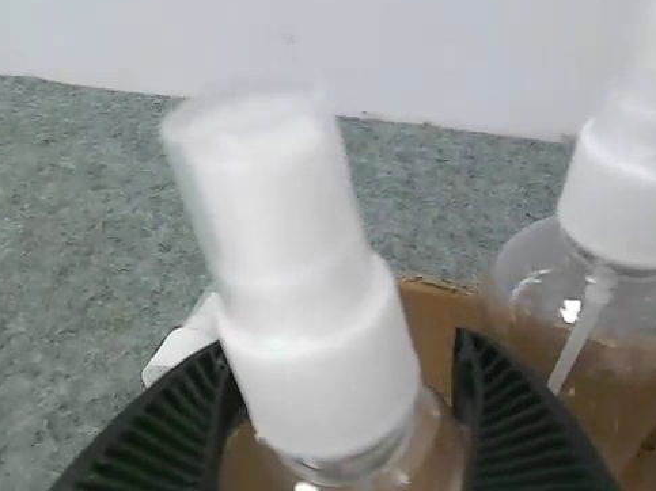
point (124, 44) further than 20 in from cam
No
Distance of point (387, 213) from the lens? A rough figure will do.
26 cm
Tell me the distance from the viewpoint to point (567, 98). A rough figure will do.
28 cm
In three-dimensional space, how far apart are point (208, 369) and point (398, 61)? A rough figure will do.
22 cm
